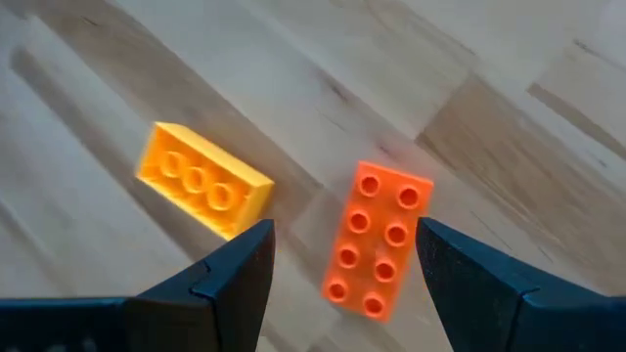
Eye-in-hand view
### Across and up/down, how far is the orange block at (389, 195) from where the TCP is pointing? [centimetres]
right: 1.9 cm, up: 0.3 cm

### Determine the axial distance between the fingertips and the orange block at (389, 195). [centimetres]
2.4 cm

